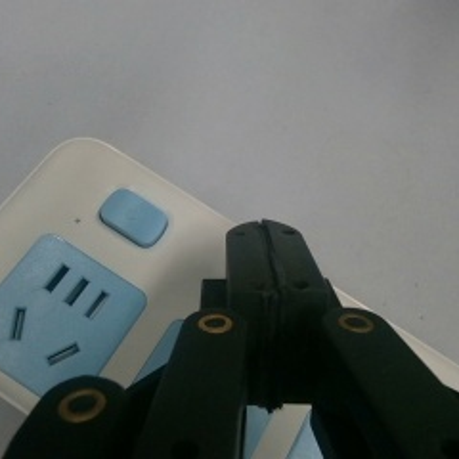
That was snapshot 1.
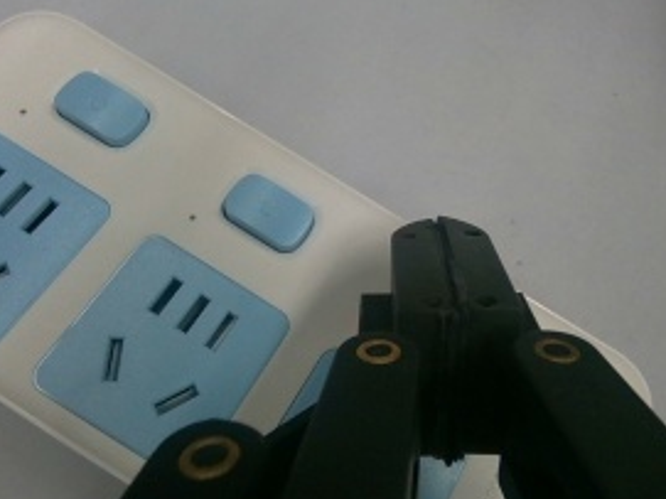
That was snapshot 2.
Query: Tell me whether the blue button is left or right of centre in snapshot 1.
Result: Left
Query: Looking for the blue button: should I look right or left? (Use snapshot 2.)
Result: Left
